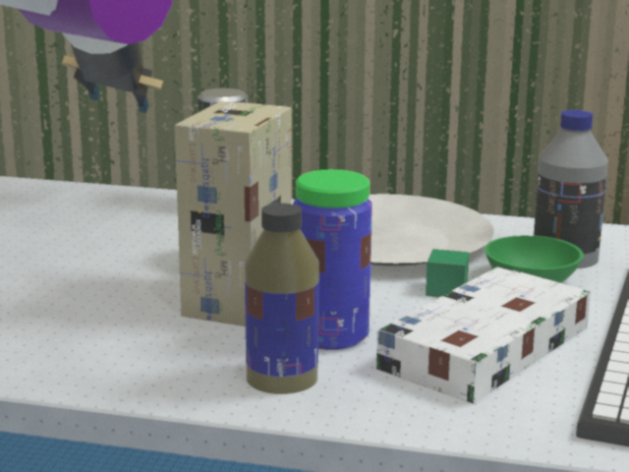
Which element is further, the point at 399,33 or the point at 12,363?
the point at 399,33

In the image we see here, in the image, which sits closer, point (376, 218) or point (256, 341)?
point (256, 341)

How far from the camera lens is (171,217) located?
1290 millimetres

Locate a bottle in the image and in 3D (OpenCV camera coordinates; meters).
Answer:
(572, 187), at (0.245, -0.046, 1.124)

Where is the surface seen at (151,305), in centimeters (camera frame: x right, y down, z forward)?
(-14.6, 6.2, 106.1)

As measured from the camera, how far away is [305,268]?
875 millimetres

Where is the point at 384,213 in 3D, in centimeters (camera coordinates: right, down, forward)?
(7.6, -2.4, 128.1)

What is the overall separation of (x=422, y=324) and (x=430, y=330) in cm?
1.3

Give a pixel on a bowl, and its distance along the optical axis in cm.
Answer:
[535,256], 114.8 cm

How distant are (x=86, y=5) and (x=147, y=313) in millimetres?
271

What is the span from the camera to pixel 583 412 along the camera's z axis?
0.847 metres

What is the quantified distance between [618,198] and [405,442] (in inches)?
122.13

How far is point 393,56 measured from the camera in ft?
11.441

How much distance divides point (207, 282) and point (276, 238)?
162 millimetres

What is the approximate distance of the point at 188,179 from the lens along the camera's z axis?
99.1cm

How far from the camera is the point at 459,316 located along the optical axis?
95.5 cm

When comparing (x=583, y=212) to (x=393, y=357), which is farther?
(x=583, y=212)

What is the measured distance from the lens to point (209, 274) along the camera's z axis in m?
1.014

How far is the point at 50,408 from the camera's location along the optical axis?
2.902 feet
